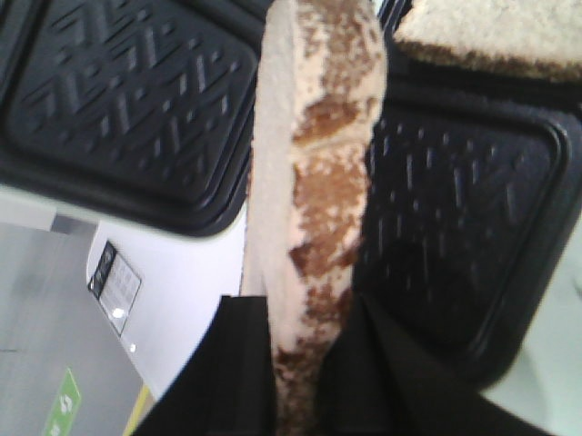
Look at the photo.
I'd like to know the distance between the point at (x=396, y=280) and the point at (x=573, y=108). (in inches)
approximately 3.9 inches
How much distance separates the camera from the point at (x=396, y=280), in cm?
approximately 21.0 centimeters
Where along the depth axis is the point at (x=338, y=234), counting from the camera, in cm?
approximately 9.1 centimeters
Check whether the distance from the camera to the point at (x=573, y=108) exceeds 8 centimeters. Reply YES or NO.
YES
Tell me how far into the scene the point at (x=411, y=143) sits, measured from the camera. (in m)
approximately 0.224 meters
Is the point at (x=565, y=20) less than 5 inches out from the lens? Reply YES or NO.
NO
